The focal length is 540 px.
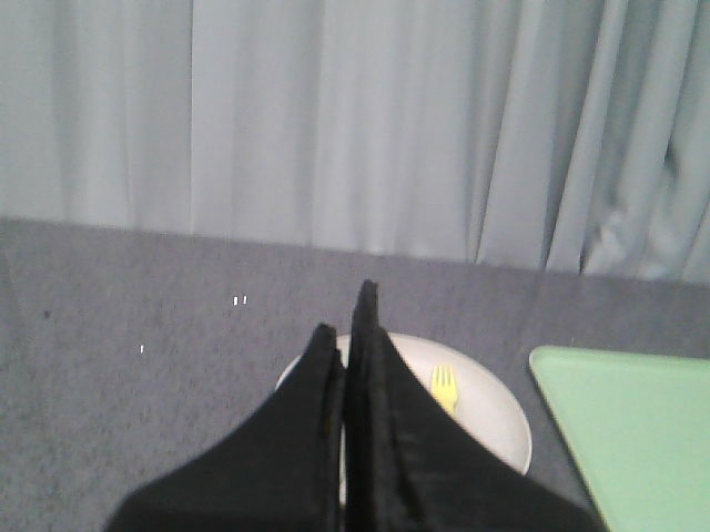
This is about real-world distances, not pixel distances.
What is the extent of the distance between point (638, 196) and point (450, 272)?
11.58 inches

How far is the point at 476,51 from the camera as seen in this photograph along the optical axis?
0.722 meters

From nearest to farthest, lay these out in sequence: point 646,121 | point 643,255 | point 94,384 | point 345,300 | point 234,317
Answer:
point 94,384 < point 234,317 < point 345,300 < point 646,121 < point 643,255

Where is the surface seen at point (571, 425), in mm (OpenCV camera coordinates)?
(209, 178, 531)

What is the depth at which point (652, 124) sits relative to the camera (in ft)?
2.490

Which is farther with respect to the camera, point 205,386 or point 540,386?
point 540,386

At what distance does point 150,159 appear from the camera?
2.545 ft

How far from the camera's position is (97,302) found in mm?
641

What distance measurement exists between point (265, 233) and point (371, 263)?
0.168 m

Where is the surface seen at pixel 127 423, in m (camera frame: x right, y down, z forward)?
(-0.200, 0.160, 0.479)

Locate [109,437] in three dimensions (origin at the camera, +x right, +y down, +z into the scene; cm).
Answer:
(-20.8, 16.5, 46.3)

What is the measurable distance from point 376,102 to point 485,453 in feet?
2.312

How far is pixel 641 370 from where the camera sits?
62.4cm

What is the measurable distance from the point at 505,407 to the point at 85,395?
1.274 ft

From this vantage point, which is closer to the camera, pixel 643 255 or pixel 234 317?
pixel 234 317

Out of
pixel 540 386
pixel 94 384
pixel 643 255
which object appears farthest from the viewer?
pixel 643 255

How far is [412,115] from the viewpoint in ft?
2.468

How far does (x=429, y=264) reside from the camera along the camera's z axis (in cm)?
82.5

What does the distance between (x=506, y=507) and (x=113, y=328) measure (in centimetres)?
61.1

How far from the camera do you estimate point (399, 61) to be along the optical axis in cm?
72.3

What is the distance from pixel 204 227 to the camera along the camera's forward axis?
0.826 m

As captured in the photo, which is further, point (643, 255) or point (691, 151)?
point (643, 255)

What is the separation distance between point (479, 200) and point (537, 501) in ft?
2.533
